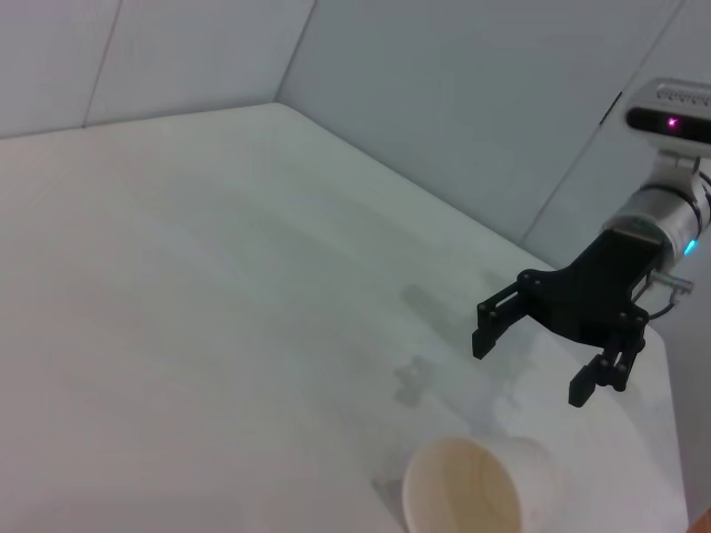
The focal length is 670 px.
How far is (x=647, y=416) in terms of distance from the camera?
0.669 metres

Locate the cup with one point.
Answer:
(467,488)

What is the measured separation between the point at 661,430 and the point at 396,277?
0.971 feet

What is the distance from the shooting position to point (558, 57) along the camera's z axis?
0.858 metres

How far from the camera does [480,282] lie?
76.2 cm

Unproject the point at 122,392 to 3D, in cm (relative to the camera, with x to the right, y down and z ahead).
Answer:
(-12.4, 6.8, 37.5)

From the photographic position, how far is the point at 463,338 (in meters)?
0.626

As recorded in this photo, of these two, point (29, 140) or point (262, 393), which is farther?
point (29, 140)

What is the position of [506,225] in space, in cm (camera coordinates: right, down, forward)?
(21.9, -6.1, 94.3)

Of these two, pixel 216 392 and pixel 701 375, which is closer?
pixel 216 392

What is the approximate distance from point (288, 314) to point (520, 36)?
0.547m

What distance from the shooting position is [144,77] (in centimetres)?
67.4

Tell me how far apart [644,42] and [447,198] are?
0.308 meters

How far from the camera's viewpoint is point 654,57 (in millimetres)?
824

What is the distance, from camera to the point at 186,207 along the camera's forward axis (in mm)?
587

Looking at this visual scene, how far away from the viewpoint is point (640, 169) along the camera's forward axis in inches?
34.01

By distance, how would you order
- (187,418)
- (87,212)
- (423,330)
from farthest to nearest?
(423,330), (87,212), (187,418)

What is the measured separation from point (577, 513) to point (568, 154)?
53.4cm
